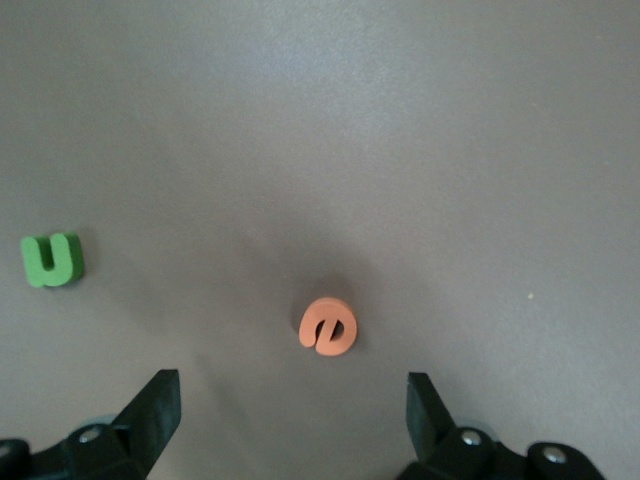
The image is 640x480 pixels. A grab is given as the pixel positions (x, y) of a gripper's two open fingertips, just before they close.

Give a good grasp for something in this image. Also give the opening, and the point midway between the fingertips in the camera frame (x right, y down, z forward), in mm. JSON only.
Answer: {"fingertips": [[13, 264], [102, 250]], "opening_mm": 46, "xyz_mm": [-126, 8, 183]}

